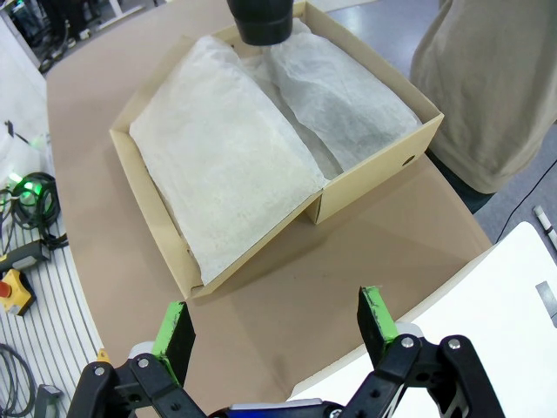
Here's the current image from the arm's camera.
Input: depth check: the surface at (428,293) vs the surface at (515,219), which is farther
Output: the surface at (515,219)
Input: How far away does the surface at (550,268) sit from the point where this was shot?
Output: approx. 10.7 in
Input: In three-dimensional space, how far apart are the surface at (428,293) and the surface at (177,258)?
Output: approx. 13.9 in
Input: Depth to the surface at (177,258), please.
Output: approx. 16.3 in
Input: depth from camera for the surface at (494,227)
Output: approx. 49.0 in
Input: What's the z-distance of the surface at (526,337) from the camera?
Output: approx. 11.6 in
